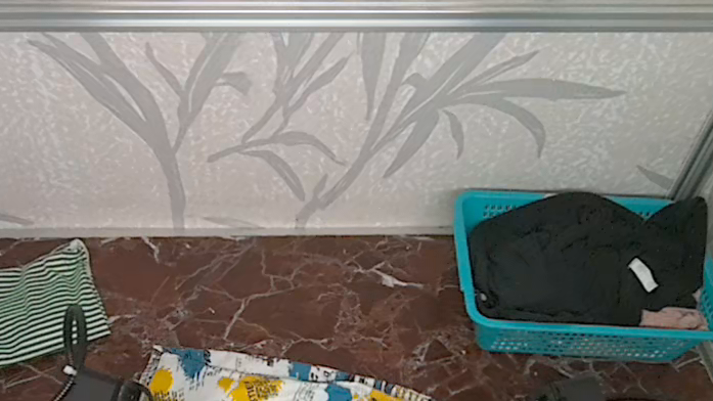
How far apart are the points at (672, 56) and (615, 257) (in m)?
0.287
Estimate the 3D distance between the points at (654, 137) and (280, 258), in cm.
60.2
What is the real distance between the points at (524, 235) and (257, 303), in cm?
41.1
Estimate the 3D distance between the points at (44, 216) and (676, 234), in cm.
98.8
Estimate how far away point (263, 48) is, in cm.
103.2
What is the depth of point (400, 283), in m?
1.179
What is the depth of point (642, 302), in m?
1.030
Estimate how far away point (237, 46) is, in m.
1.028
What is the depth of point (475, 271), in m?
1.053
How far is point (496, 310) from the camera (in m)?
1.001
